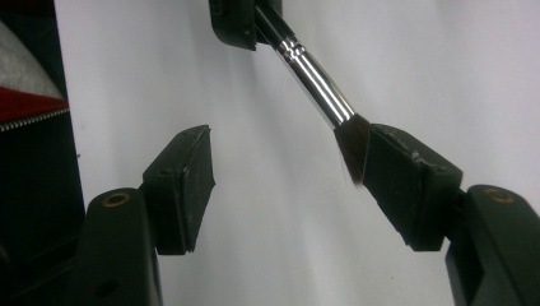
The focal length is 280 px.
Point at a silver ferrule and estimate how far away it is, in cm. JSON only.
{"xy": [313, 78], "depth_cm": 12.4}
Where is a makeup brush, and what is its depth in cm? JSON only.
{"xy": [349, 125], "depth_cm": 10.9}
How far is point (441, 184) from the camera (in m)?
0.07
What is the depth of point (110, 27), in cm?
20.0
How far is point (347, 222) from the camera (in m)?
0.18
